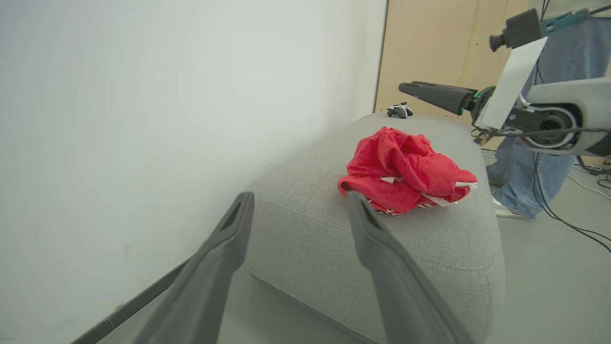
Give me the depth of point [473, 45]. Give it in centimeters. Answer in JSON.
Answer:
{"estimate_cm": 162.1}
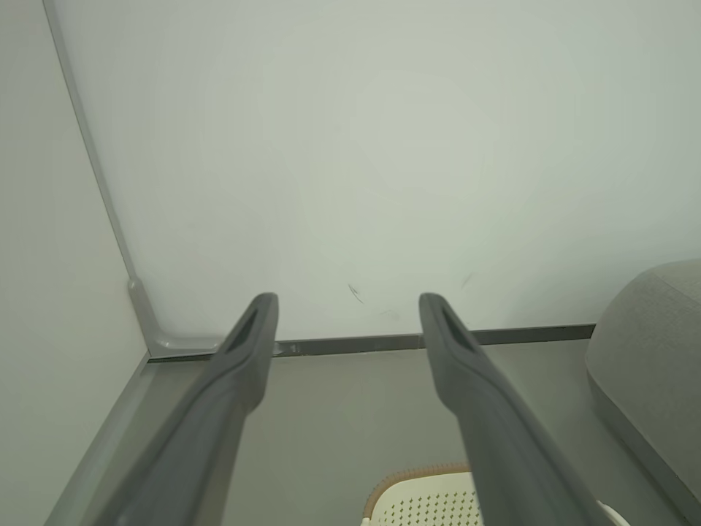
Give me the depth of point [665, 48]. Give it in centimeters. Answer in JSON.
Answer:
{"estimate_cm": 67.1}
